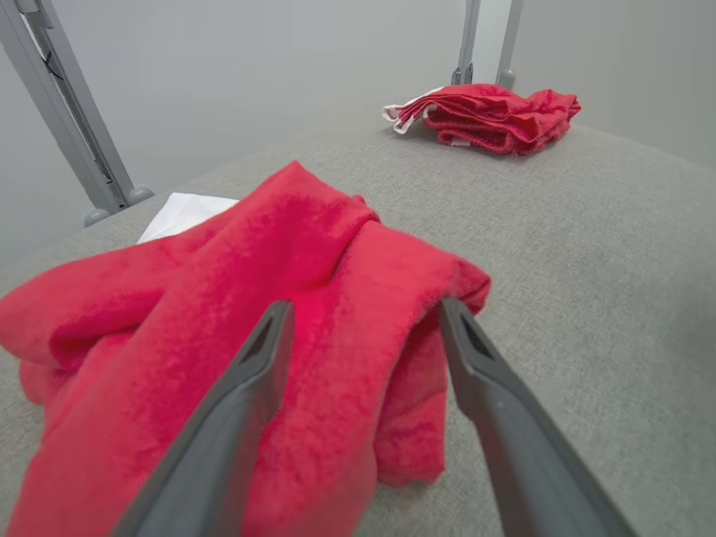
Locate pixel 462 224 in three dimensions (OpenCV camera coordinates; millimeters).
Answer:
(76, -32, 268)

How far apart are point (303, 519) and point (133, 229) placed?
27.8 centimetres

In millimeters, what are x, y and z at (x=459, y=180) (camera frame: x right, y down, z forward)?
(88, -76, 317)

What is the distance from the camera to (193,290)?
103 mm

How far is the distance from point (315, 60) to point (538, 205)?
1.984 ft

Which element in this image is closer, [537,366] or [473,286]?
[473,286]

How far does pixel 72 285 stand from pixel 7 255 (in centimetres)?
50.9

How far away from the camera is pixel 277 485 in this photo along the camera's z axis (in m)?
0.081

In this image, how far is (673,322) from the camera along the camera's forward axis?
21.4cm

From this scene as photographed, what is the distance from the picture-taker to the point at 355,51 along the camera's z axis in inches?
30.90

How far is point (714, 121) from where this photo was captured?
758 mm

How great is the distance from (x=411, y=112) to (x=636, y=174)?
8.91 inches

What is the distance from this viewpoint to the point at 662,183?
330mm

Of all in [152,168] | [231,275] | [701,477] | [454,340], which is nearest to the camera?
[454,340]

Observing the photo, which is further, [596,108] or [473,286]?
[596,108]

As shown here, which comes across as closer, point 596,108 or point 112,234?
point 112,234

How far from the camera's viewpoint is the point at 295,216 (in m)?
0.121

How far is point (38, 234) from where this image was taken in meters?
0.508

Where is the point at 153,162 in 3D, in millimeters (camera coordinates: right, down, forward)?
(-323, -166, 590)

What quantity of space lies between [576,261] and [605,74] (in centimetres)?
91.7

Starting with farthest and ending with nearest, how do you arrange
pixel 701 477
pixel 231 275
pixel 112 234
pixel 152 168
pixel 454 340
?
pixel 152 168 → pixel 112 234 → pixel 701 477 → pixel 231 275 → pixel 454 340

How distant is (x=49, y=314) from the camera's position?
0.126 meters

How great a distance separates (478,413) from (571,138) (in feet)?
1.354
